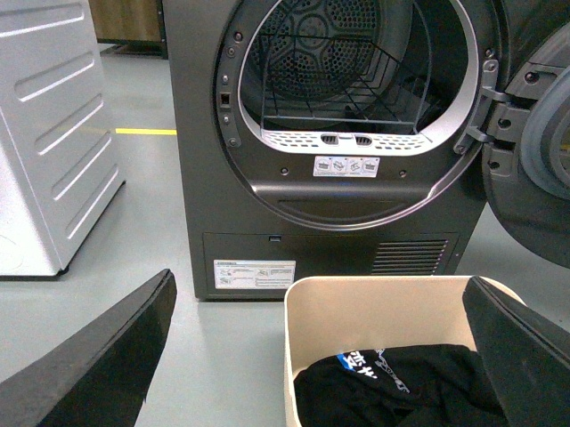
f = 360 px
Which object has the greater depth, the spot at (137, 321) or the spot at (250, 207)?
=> the spot at (250, 207)
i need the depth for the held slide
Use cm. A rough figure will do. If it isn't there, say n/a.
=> n/a
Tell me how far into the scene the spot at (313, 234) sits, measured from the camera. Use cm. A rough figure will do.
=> approx. 69 cm
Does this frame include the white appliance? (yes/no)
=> yes
